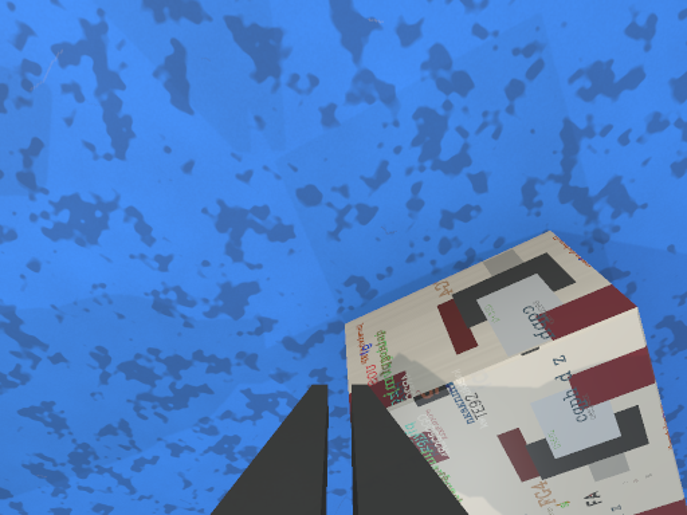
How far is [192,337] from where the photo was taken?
0.162 meters

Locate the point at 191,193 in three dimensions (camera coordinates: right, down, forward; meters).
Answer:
(-0.049, -0.020, 0.135)

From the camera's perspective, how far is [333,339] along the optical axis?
164mm

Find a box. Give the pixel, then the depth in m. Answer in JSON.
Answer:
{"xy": [525, 386], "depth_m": 0.114}

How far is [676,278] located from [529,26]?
0.109 metres

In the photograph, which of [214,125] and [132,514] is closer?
[214,125]

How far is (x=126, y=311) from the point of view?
0.155m

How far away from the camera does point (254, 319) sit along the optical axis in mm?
159

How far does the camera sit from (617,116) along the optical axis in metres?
0.128

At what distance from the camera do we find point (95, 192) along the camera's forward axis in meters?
0.134

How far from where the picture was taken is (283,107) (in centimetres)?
12.4

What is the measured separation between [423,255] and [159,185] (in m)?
0.090

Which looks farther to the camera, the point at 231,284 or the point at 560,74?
the point at 231,284

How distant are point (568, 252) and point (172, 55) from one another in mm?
130

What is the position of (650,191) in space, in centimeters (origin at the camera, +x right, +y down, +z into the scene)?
(10.2, -2.2, 14.0)

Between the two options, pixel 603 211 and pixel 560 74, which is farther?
pixel 603 211

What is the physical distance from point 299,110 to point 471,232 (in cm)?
7.0

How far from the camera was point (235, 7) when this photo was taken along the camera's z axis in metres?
0.112
